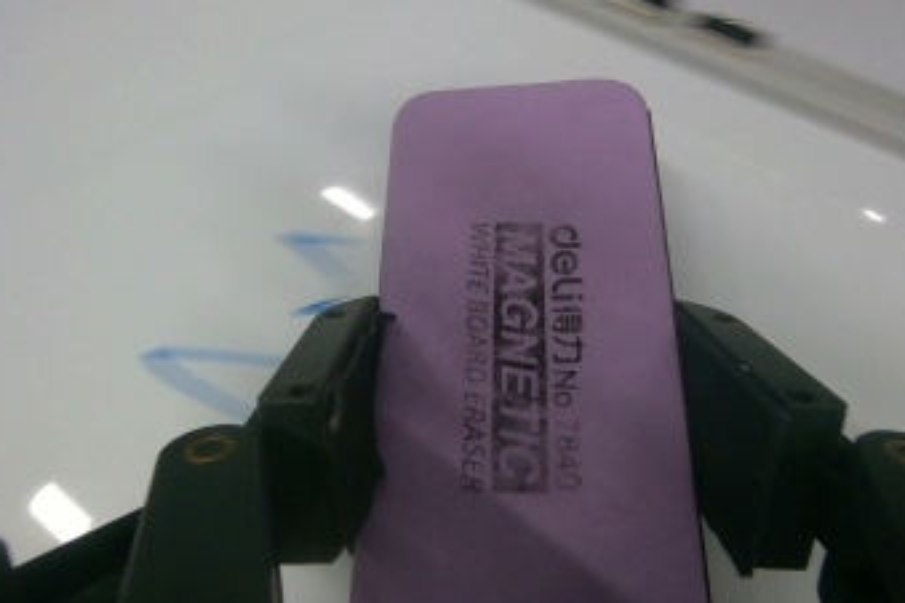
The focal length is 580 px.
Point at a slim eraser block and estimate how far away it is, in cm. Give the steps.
Pixel: (529, 534)
Endpoints: (383, 357), (676, 357)
Size in the image = 676 − 383 = 293 px
Real size ≈ 4.2 cm
Depth = focal length × real size ÷ size in the image = 580 × 4.2 ÷ 293 = 8.3 cm
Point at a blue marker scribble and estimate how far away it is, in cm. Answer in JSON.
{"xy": [164, 361], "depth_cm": 12.9}
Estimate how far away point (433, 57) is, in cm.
15.8
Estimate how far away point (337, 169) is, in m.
0.146
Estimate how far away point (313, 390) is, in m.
0.069
